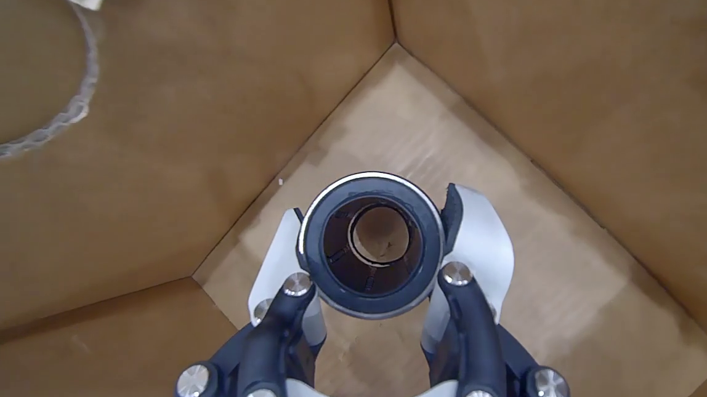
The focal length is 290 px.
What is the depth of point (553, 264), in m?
0.174
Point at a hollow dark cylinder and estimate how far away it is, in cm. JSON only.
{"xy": [319, 250], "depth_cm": 10.1}
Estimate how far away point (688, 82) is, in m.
0.063
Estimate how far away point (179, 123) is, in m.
0.107
